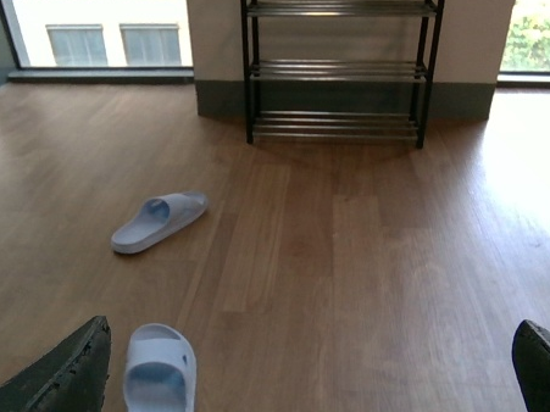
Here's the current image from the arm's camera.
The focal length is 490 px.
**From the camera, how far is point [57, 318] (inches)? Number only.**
32.2

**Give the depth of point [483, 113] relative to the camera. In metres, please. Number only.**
1.536

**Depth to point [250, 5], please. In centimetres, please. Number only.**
134.9

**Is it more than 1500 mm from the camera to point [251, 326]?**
No.

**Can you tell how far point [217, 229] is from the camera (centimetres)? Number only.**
104.5

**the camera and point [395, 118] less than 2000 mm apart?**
Yes.

